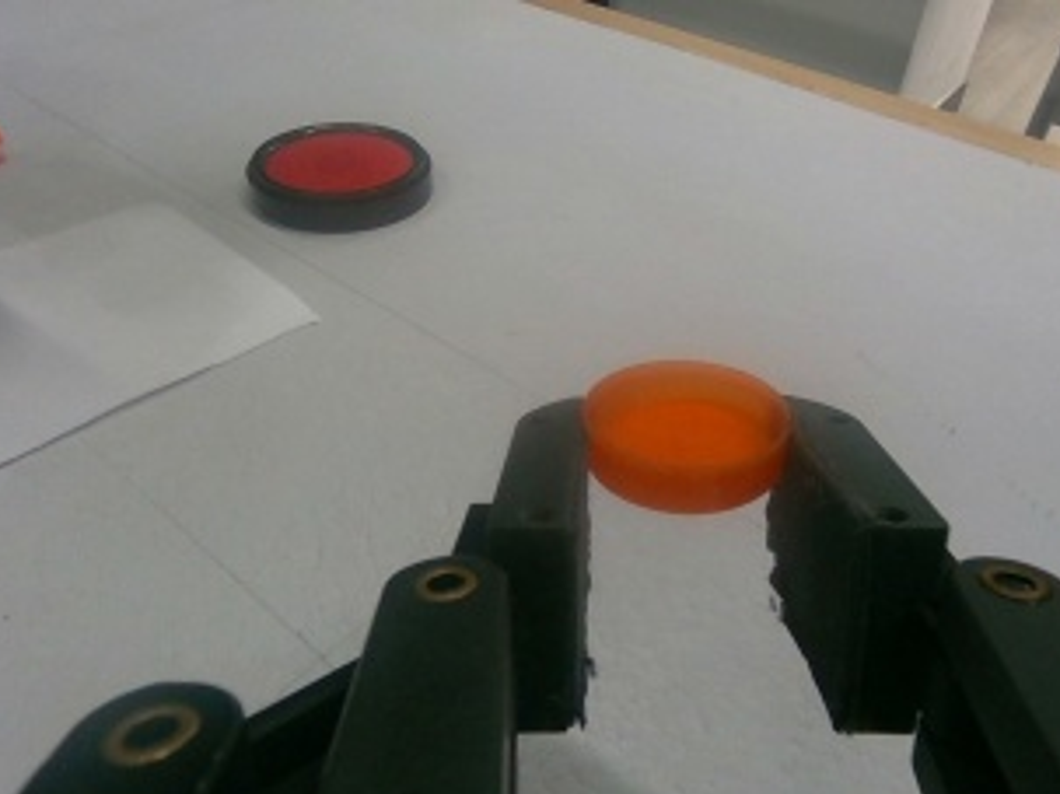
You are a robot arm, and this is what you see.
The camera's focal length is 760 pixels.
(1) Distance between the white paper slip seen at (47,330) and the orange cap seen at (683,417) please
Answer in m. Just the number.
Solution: 0.220
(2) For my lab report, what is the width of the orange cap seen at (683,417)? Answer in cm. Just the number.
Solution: 2.5
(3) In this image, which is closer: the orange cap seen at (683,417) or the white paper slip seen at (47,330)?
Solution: orange cap
